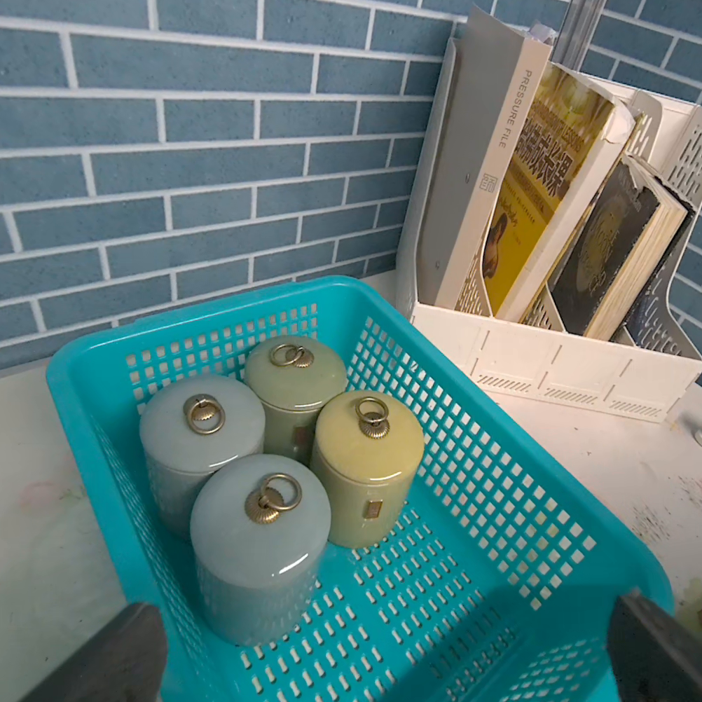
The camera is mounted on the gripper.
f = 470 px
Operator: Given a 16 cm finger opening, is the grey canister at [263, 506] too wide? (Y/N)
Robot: N
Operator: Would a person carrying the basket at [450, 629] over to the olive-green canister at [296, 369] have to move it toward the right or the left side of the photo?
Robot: left
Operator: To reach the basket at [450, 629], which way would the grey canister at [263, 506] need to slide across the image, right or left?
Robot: right
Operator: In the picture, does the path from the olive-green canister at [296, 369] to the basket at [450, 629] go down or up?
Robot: down
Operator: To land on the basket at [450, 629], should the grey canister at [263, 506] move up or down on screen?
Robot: down
